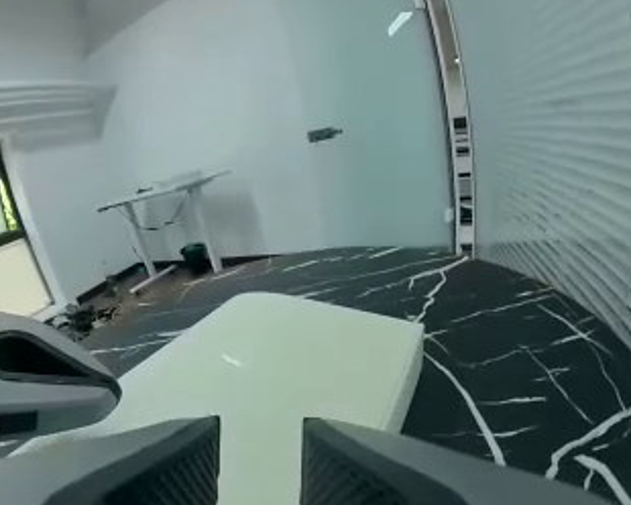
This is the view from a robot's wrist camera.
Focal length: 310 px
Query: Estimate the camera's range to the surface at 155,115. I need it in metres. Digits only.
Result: 2.49
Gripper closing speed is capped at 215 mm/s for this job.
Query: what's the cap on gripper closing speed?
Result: 215 mm/s
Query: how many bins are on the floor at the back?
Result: just one
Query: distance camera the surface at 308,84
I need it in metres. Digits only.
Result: 1.95
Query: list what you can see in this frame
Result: A pale flat slab on a black white-veined surface, gripper jaws, a white desk, a dark bin, a window and light walls.
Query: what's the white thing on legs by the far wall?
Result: It's a desk with a white frame.
